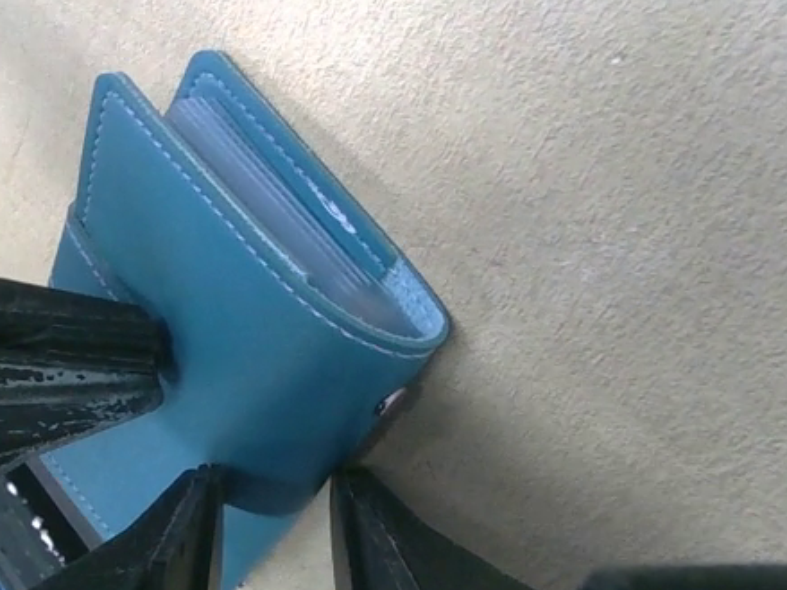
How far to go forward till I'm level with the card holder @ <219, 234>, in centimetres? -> Around 2.2 cm to go.
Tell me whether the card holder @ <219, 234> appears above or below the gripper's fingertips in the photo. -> In the photo, the card holder @ <219, 234> is above the gripper's fingertips.
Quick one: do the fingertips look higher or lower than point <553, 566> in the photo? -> The fingertips are higher in the photo.
